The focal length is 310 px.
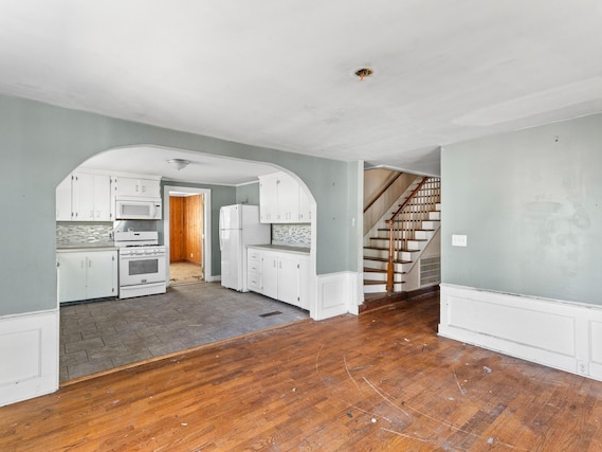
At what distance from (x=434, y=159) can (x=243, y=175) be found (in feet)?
11.8

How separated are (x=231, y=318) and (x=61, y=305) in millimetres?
3073

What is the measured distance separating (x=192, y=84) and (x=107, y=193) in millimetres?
4624

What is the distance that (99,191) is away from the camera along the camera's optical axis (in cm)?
579

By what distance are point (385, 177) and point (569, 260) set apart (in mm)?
4551

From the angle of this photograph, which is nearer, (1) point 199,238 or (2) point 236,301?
(2) point 236,301

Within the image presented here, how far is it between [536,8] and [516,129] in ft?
7.09

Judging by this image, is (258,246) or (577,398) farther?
(258,246)

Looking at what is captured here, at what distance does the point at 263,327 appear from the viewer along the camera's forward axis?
4126 millimetres

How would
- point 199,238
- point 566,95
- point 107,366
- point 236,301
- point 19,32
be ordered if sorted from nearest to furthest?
point 19,32
point 566,95
point 107,366
point 236,301
point 199,238

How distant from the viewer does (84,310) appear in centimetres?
495

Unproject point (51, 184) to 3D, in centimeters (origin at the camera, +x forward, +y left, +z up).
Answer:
(263, 210, 35)

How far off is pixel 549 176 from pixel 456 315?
183 cm

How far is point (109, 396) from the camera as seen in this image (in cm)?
252

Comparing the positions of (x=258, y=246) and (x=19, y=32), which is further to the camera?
(x=258, y=246)

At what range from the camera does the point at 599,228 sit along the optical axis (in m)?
2.77

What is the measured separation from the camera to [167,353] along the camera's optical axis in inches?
131

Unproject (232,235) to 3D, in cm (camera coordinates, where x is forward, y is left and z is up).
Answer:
(633, 140, -20)

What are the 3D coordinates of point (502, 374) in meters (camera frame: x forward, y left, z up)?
(2.85, -1.88, -1.38)

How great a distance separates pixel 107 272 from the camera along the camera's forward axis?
5580mm

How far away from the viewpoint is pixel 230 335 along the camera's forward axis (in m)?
3.84

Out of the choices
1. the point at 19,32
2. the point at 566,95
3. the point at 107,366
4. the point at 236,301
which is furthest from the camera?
the point at 236,301

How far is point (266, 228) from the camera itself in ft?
21.5
